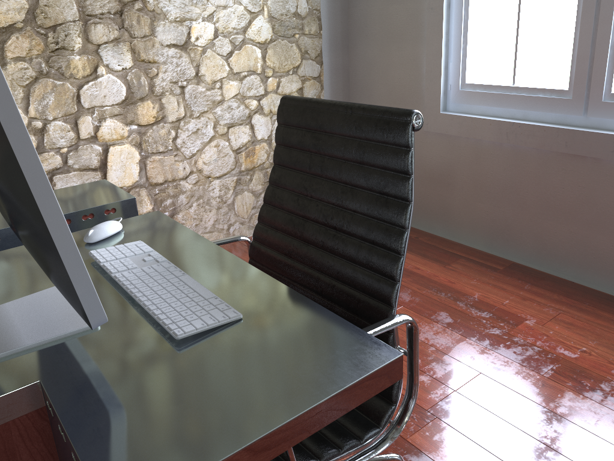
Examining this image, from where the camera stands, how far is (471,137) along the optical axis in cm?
274

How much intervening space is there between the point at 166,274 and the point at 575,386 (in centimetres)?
146

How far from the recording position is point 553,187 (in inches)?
97.4

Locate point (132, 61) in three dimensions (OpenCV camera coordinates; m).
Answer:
(-0.82, -0.80, 2.46)

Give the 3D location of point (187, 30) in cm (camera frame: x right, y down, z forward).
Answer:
(-59, -99, 259)

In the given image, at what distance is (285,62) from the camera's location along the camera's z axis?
299 cm

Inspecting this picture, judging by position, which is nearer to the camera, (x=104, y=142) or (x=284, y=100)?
(x=284, y=100)

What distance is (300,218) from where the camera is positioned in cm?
126

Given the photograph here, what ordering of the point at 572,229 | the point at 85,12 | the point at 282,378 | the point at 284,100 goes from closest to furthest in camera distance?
the point at 282,378, the point at 284,100, the point at 85,12, the point at 572,229

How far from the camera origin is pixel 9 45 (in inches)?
84.3

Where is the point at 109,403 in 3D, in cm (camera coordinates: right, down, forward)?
(-26, 22, 71)

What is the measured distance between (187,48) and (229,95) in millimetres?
334

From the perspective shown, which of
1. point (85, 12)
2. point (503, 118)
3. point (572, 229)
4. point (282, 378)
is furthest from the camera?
point (503, 118)

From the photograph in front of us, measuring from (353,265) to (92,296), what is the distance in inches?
22.0

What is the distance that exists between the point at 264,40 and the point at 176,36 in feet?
1.70

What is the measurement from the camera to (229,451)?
62cm

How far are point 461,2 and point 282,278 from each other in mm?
2039

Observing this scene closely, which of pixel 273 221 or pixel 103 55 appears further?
pixel 103 55

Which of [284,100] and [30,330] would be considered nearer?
[30,330]

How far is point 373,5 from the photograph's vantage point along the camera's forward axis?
302cm

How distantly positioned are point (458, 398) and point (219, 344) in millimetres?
1203

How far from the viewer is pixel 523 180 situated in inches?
102

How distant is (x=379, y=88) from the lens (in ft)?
10.4
